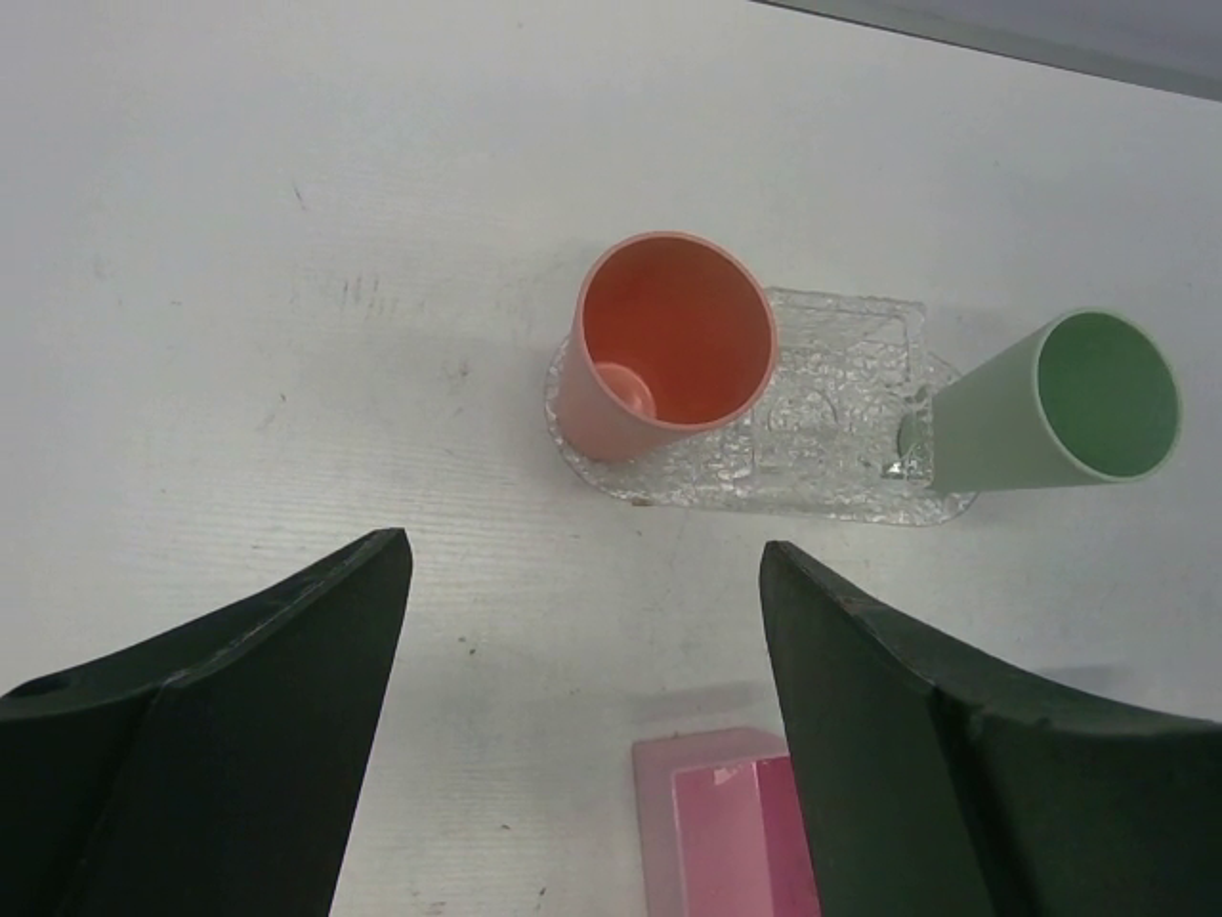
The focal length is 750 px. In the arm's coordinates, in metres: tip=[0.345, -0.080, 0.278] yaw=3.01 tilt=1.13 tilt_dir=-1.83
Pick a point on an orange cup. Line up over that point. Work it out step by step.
Orange cup: at (673, 342)
Going straight down, the gripper lands at: (477, 606)
Offset right in the image ≈ 0.090 m
Offset up in the image ≈ 0.135 m
Image right, in the arm's axes = (cos(yaw), sin(yaw)) = (cos(3.01), sin(3.01)) = (-0.991, 0.131)
Image up, in the arm's axes = (-sin(yaw), cos(yaw)) = (-0.131, -0.991)
Move = offset right × image right + offset up × image up = 0.090 × (-0.991, 0.131) + 0.135 × (-0.131, -0.991) = (-0.107, -0.122) m
New position = tip + move = (0.345, -0.080) + (-0.107, -0.122) = (0.238, -0.202) m
Distance to move = √((-0.107)² + (-0.122)²) = 0.162 m
Already lined up (within 0.02 m)? 0.162 ≥ 0.02, so no
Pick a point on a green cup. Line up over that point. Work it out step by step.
Green cup: at (1075, 405)
Going straight down, the gripper lands at: (477, 606)
Offset right in the image ≈ 0.315 m
Offset up in the image ≈ 0.111 m
Image right, in the arm's axes = (cos(yaw), sin(yaw)) = (cos(3.01), sin(3.01)) = (-0.991, 0.131)
Image up, in the arm's axes = (-sin(yaw), cos(yaw)) = (-0.131, -0.991)
Move = offset right × image right + offset up × image up = 0.315 × (-0.991, 0.131) + 0.111 × (-0.131, -0.991) = (-0.327, -0.069) m
New position = tip + move = (0.345, -0.080) + (-0.327, -0.069) = (0.018, -0.149) m
Distance to move = √((-0.327)² + (-0.069)²) = 0.334 m
Already lined up (within 0.02 m)? 0.334 ≥ 0.02, so no
